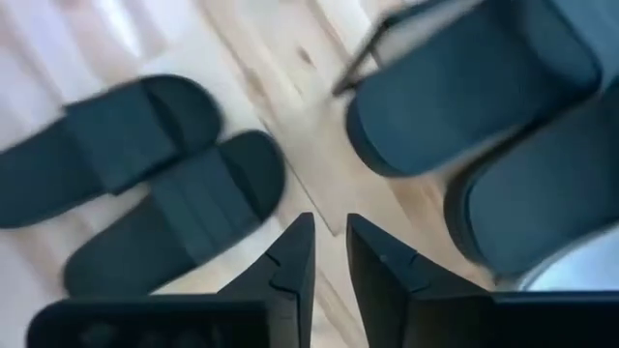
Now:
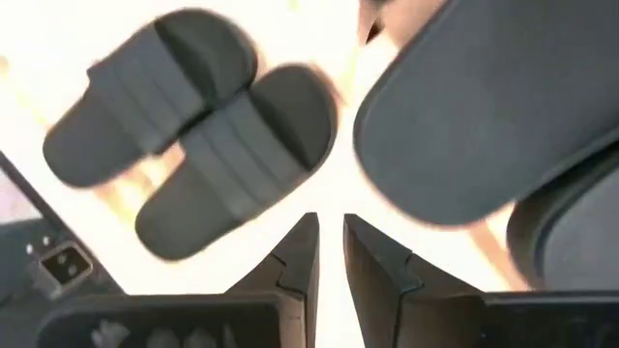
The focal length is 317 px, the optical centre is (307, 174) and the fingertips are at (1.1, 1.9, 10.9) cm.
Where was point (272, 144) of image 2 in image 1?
[233, 192]
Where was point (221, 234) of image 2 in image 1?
[170, 279]
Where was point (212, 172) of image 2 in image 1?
[174, 212]
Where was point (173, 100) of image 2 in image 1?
[147, 145]
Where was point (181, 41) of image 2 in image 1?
[160, 99]
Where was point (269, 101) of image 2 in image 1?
[231, 159]
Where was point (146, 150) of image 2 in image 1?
[106, 188]
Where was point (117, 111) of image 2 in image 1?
[87, 147]
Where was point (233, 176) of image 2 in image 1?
[194, 218]
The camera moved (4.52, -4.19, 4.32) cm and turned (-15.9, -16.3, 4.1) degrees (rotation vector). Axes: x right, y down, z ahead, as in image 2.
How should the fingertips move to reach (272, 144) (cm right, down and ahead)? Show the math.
Match in image 1: (233, 192)
Lens distortion: small
With the camera's turn undone = (233, 192) rotated by (15.9, 16.3, -4.1) degrees = (323, 105)
Shift in x = 323 - 272 = 51 px
Pixels from centre = 323 - 307 = 16 px
Depth = (focal length × move right - pixels from centre × move ahead) / shift = (317 × 4.52 - 16 × 4.32) / 51 = (1432.84 - 69.12) / 51 = 1363.72 / 51 = 26.7 cm
Right of the camera = (x - centre x) × depth / focal length = (272 - 307) × 26.7 / 317 = -2.9 cm
Down from the camera = (y - centre y) × depth / focal length = (144 - 174) × 26.7 / 317 = -2.5 cm
From the fingertips = (right, down, depth) - fingertips = (-2.9, -2.5, 26.7) - (1.1, 1.9, 10.9) = (-4.0, -4.4, 15.8) cm
Between the fingers? no
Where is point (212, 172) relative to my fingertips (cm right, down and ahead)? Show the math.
Match in image 1: (174, 212)
Lens distortion: small
With the camera's turn undone = (174, 212) rotated by (15.9, 16.3, -4.1) degrees = (271, 129)
Shift in x = 271 - 212 = 59 px
Pixels from centre = 271 - 307 = -36 px
Depth = (focal length × move right - pixels from centre × move ahead) / shift = (317 × 4.52 - (-36) × 4.32) / 59 = (1432.84 - (-155.52)) / 59 = 1588.36 / 59 = 26.9 cm
Right of the camera = (x - centre x) × depth / focal length = (212 - 307) × 26.9 / 317 = -8.1 cm
Down from the camera = (y - centre y) × depth / focal length = (172 - 174) × 26.9 / 317 = -0.2 cm
From the fingertips = (right, down, depth) - fingertips = (-8.1, -0.2, 26.9) - (1.1, 1.9, 10.9) = (-9.2, -2.1, 16.0) cm
Between the fingers? no
